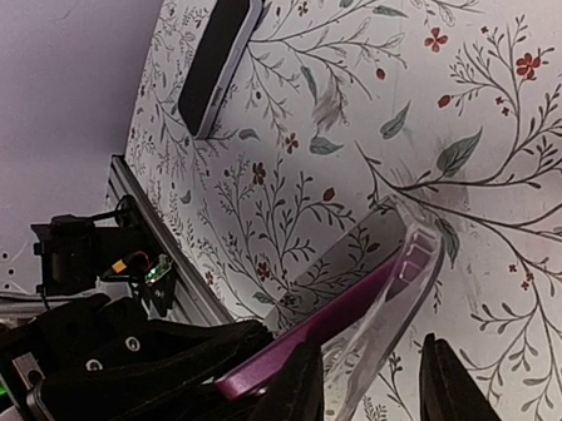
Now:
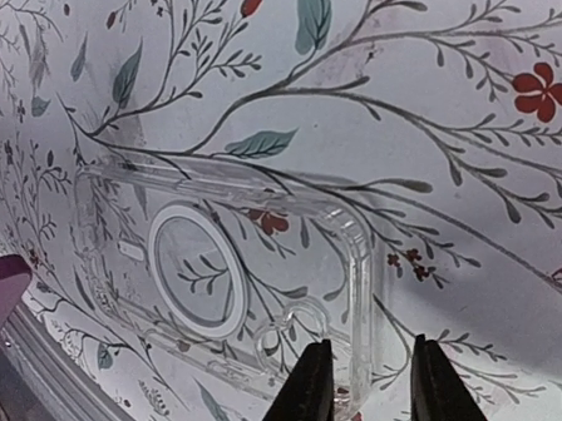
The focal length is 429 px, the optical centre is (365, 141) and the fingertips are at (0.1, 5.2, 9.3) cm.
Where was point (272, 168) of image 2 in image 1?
out of view
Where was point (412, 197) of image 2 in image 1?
out of view
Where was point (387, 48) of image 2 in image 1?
out of view
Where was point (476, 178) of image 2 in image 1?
out of view
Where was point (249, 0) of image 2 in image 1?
out of view
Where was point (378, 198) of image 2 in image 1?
out of view
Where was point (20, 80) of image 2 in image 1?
[296, 116]
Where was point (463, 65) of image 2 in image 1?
out of view
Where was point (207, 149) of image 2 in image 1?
[536, 227]
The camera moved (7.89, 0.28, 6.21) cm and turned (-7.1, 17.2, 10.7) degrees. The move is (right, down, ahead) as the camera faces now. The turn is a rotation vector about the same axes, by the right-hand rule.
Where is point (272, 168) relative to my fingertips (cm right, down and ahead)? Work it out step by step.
Same point in image 1: out of view, so can't triangulate
Estimated depth ≈ 13.0 cm
Right of the camera = (x − centre x) × depth / focal length = (272 − 365) × 13.0 / 429 = -2.8 cm
Down from the camera = (y − centre y) × depth / focal length = (168 − 141) × 13.0 / 429 = 0.8 cm
Offset = (right, down, depth) − fingertips = (-2.8, 0.8, 13.0) − (0.1, 5.2, 9.3) = (-2.9, -4.4, 3.7) cm
Is that point where the fingertips would close? no
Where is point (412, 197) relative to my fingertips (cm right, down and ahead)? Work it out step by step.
Same point in image 1: out of view, so can't triangulate
Estimated depth ≈ 11.3 cm
Right of the camera = (x − centre x) × depth / focal length = (412 − 365) × 11.3 / 429 = 1.2 cm
Down from the camera = (y − centre y) × depth / focal length = (197 − 141) × 11.3 / 429 = 1.5 cm
Offset = (right, down, depth) − fingertips = (1.2, 1.5, 11.3) − (0.1, 5.2, 9.3) = (1.1, -3.7, 2.0) cm
Is that point where the fingertips would close? no
